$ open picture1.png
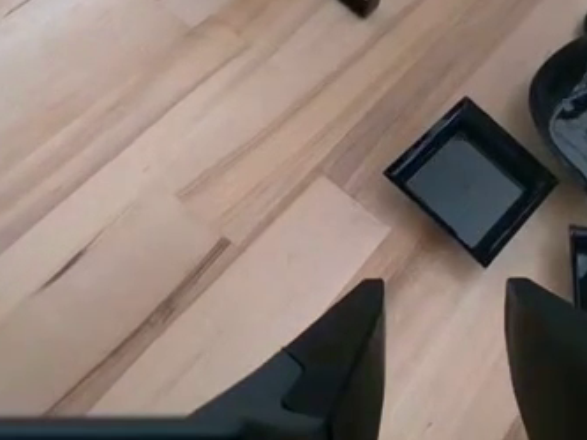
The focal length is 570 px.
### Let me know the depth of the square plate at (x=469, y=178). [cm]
26.2cm

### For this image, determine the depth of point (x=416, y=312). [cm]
24.6cm

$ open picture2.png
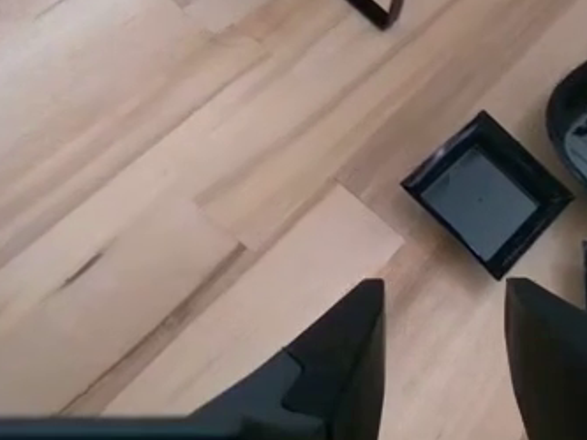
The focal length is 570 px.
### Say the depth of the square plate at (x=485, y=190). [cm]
26.2cm

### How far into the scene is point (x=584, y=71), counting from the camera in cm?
27.2cm

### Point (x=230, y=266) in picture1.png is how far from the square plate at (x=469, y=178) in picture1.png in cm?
11.7cm

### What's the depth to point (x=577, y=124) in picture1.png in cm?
25.9cm

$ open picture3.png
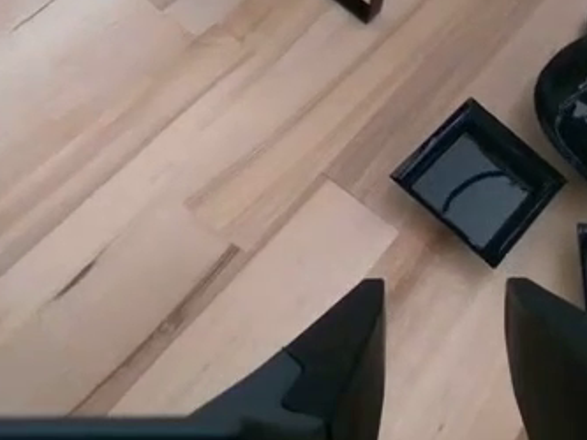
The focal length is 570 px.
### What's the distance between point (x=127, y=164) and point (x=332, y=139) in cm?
9.2cm

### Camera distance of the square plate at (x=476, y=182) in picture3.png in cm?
26.0cm

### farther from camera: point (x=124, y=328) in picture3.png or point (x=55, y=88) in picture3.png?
point (x=55, y=88) in picture3.png

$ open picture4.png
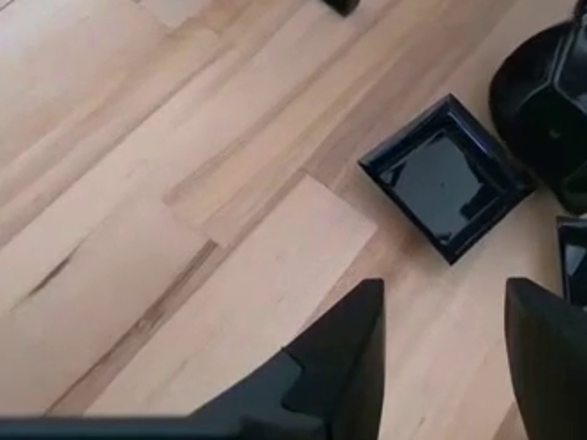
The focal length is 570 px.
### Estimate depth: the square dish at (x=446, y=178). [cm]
26.2cm

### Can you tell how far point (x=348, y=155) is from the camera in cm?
27.1cm

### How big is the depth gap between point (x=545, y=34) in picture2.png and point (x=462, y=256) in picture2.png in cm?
5.0cm

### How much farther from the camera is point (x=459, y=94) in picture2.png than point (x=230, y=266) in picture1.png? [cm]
3.9cm

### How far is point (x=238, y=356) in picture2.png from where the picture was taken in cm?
23.9cm

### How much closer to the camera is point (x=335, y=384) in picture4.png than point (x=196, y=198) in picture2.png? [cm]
19.5cm

